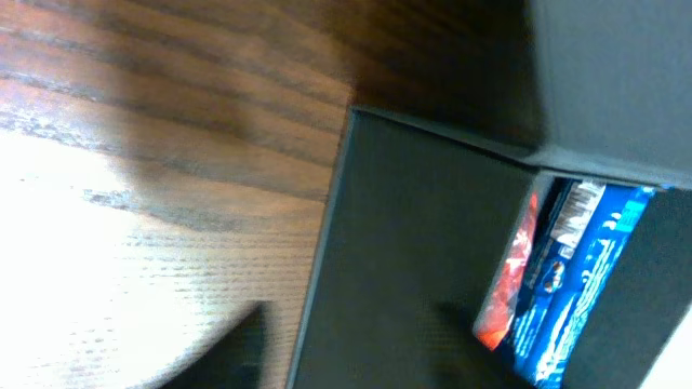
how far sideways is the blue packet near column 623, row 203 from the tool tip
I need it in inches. It's 5.1 inches right.
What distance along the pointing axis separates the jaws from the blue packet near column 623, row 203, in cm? Approx. 7.3 centimetres.
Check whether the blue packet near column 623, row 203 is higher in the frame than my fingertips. Yes.
